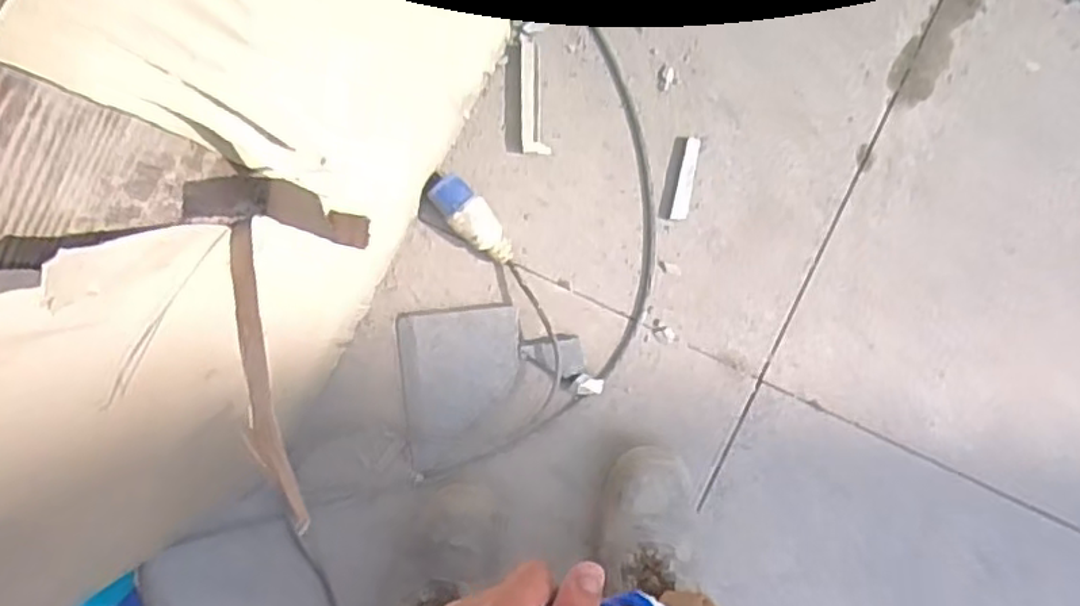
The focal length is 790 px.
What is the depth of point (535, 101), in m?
0.930
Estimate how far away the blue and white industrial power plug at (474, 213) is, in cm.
92.6
